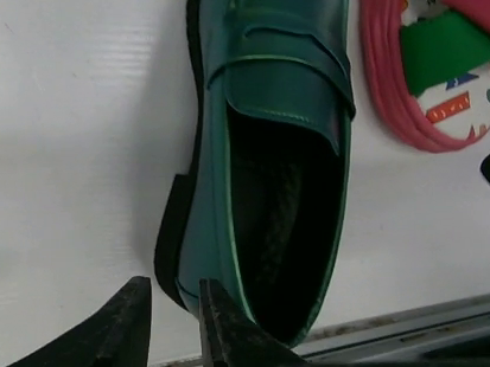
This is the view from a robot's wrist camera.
If the wrist rolled 180 degrees so the camera is upside down, would the glossy dark green loafer at <253, 218> show up to the left or right of the flip-flop at <462, 10>? right
To move the view from the flip-flop at <462, 10> over to the glossy dark green loafer at <253, 218>, should the camera pan right or left? left
